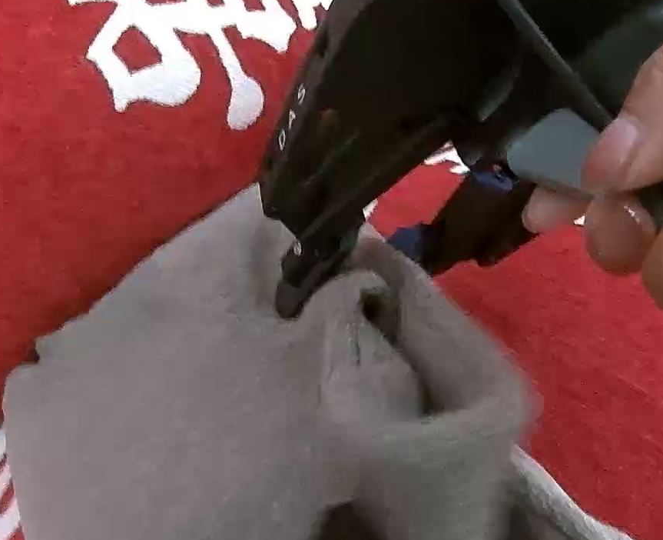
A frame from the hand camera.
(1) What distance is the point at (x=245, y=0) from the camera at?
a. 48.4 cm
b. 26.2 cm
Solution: b
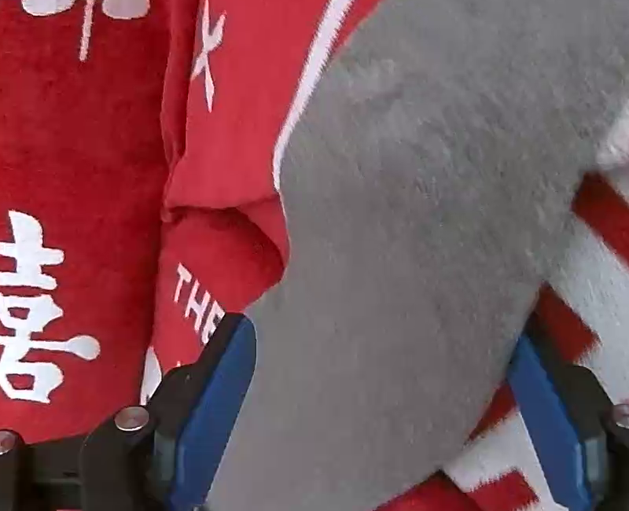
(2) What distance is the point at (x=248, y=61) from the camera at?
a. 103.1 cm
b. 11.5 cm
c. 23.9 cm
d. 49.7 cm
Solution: c
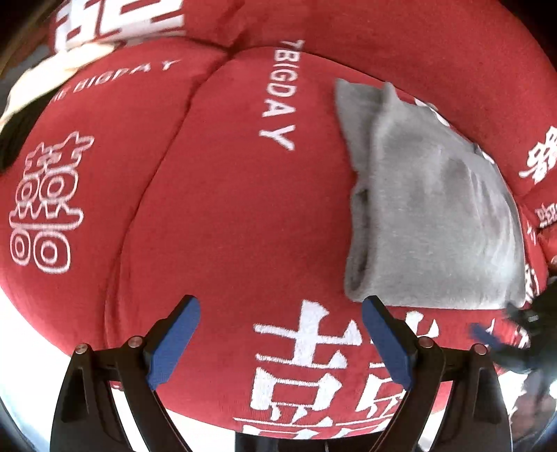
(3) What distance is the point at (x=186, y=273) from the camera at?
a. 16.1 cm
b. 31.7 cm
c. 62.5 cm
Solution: a
